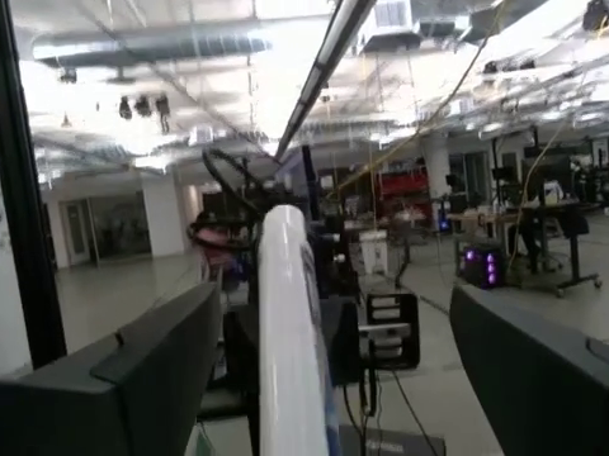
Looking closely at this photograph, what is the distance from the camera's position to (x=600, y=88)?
5.43 m

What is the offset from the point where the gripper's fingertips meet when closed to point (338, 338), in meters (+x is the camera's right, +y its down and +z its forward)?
(0.013, 0.055, 0.165)

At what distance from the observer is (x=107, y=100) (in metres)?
4.73

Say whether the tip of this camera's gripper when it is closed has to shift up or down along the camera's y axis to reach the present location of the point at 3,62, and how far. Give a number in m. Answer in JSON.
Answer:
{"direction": "up", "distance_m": 0.239}

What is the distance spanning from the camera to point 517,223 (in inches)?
189.49

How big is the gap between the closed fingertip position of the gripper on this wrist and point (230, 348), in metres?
0.19

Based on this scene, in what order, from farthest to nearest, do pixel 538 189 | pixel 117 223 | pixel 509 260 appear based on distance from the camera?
pixel 117 223 → pixel 509 260 → pixel 538 189

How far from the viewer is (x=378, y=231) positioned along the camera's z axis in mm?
6256

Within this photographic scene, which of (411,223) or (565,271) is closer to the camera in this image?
(565,271)

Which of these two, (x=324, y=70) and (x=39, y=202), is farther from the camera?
(x=324, y=70)

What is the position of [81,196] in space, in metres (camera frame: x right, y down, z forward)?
(-2.974, -0.416, 5.452)

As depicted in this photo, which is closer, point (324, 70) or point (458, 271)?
point (324, 70)

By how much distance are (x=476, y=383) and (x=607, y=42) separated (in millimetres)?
6231

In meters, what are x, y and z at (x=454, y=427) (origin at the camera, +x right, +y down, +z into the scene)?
(0.885, 1.176, 2.425)

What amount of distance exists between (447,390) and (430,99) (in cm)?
393.7

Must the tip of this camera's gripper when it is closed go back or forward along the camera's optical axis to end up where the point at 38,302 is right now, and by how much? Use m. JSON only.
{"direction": "forward", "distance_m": 0.447}

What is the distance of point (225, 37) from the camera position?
126.08 inches

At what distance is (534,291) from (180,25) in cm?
442.7

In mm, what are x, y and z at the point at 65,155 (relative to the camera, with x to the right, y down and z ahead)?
(-3067, -936, 5229)

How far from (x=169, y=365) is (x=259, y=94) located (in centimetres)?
519.1

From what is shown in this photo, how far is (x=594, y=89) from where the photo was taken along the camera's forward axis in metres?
5.46

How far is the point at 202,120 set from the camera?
521.7 centimetres

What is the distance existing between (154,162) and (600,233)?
6635 millimetres

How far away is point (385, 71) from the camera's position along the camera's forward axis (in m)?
4.90

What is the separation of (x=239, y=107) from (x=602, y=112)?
16.465ft

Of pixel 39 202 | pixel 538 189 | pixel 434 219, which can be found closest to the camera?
pixel 39 202

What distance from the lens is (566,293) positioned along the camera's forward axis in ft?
14.42
